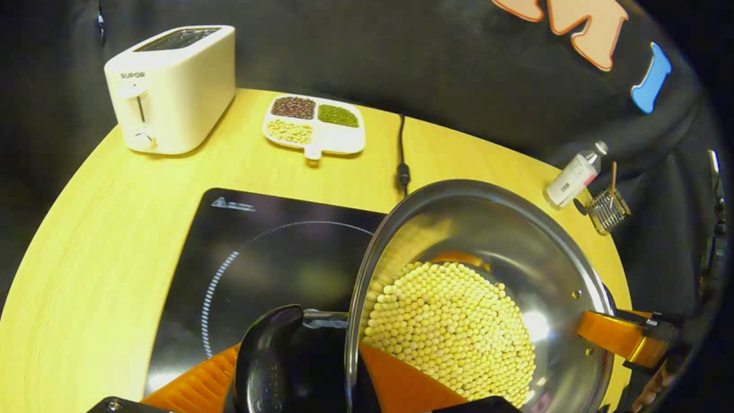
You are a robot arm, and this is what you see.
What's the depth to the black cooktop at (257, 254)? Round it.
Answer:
About 23cm
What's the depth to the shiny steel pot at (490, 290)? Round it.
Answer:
About 23cm
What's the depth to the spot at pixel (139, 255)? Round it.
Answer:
About 21cm
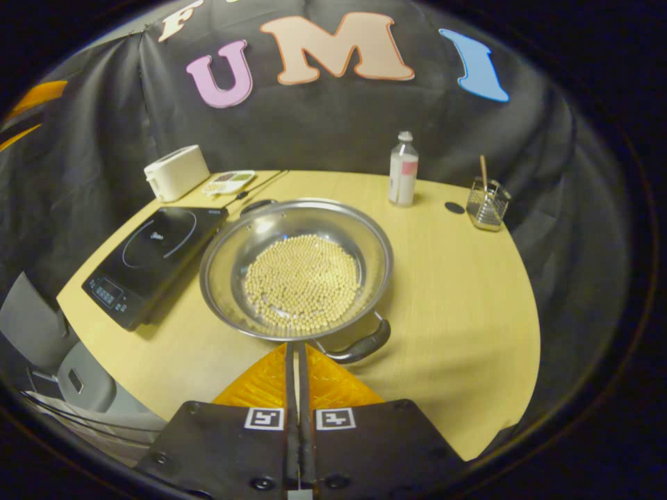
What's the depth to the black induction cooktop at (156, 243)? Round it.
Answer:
About 34cm
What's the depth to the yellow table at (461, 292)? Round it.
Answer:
About 32cm
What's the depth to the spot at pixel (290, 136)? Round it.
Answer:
About 59cm
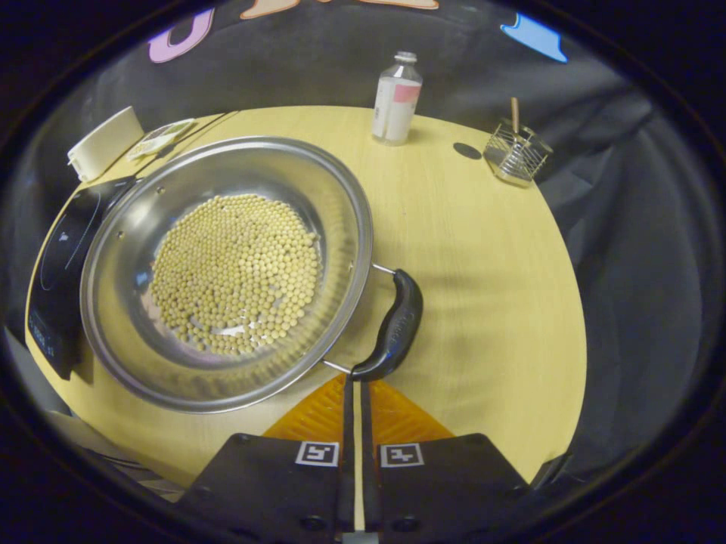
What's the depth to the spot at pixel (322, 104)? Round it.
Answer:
About 42cm
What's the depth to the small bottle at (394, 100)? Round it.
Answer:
About 26cm
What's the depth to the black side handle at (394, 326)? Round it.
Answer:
About 15cm
